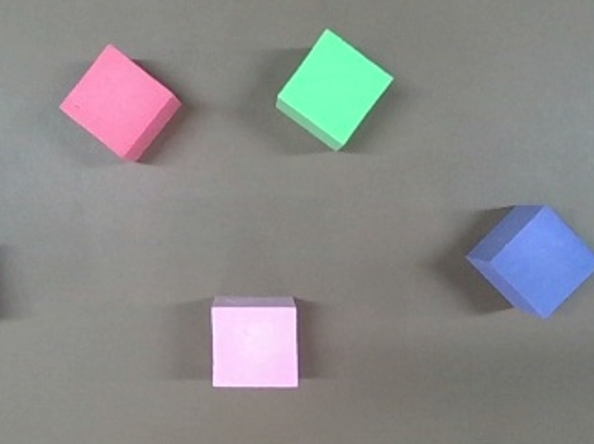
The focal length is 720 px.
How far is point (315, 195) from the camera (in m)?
0.580
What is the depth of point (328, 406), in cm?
59.2
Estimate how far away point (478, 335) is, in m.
0.588
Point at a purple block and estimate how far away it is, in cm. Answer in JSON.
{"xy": [535, 261], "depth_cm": 52.4}
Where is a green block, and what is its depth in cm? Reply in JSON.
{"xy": [330, 95], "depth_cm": 51.3}
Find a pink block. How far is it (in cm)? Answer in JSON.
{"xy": [119, 104], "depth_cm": 51.7}
